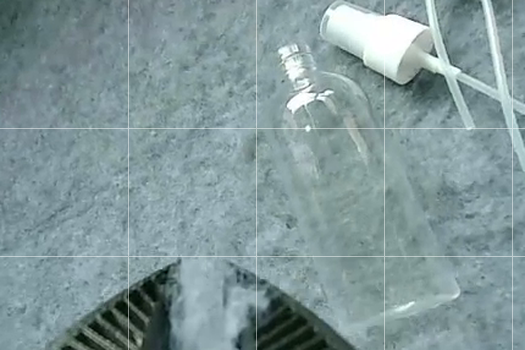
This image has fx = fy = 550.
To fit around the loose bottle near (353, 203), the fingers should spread 4.5 cm.
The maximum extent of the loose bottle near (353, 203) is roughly 11.6 cm.
